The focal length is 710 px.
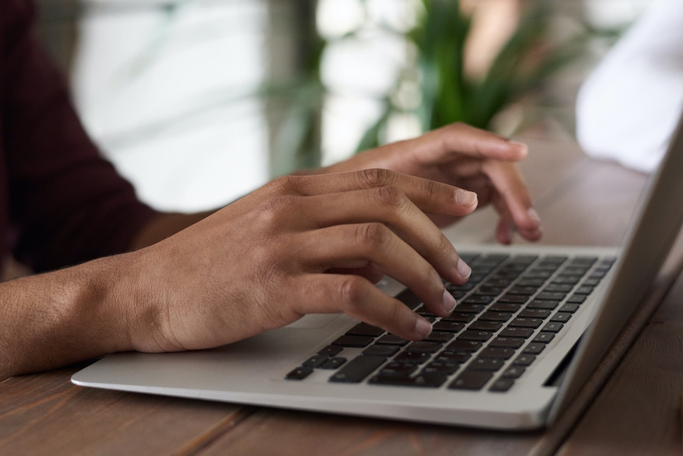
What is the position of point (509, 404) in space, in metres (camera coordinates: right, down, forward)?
(0.08, 0.09, 0.35)

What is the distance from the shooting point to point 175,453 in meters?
0.36

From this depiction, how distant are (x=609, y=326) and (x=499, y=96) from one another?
1909 millimetres

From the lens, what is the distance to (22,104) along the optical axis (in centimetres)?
113

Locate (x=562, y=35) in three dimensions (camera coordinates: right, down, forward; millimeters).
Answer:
(843, -734, 2728)

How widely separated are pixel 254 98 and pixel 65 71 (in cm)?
64

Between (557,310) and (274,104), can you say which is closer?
(557,310)

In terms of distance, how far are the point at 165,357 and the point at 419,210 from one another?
197 millimetres

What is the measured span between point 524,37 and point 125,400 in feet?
6.58

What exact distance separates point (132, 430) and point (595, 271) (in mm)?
424

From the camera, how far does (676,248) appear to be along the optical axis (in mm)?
755

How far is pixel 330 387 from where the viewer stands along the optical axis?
0.39m

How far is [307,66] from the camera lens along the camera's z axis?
2594 mm

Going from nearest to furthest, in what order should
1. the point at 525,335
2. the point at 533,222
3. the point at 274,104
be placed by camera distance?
the point at 525,335 → the point at 533,222 → the point at 274,104

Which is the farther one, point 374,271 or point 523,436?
point 374,271

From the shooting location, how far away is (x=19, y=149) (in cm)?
112

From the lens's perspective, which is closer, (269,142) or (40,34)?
(40,34)

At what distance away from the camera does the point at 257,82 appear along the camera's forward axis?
9.44ft

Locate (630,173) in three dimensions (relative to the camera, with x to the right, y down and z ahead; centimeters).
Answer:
(45, -8, 111)

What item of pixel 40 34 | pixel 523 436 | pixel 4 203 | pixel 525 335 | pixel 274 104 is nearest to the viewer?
pixel 523 436

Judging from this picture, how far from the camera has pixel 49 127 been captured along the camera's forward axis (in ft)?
3.68

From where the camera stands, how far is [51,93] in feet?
3.78

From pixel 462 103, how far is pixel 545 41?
43 centimetres
